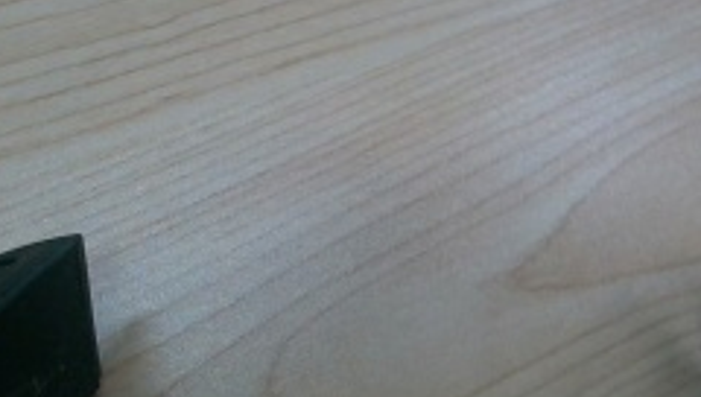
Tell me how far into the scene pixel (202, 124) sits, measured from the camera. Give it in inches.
approx. 4.6 in
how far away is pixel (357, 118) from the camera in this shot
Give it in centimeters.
approx. 11.8 cm
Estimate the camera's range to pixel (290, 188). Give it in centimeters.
approx. 11.1 cm
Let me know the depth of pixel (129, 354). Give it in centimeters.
approx. 9.6 cm
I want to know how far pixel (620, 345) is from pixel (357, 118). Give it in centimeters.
approx. 5.9 cm
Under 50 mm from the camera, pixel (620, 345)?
no
